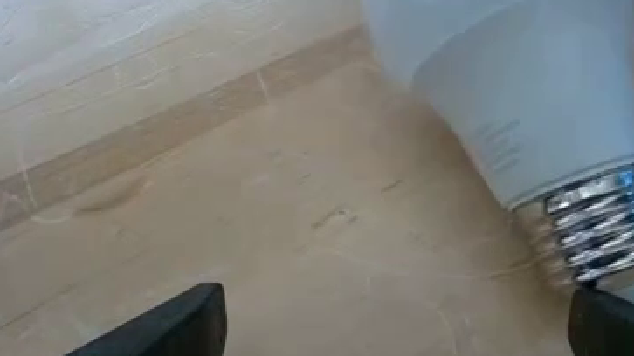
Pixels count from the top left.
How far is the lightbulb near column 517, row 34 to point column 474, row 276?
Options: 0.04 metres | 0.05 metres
0.05 metres
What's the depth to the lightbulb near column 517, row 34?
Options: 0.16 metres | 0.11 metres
0.11 metres
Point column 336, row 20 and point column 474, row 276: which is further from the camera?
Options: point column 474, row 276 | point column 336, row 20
point column 336, row 20
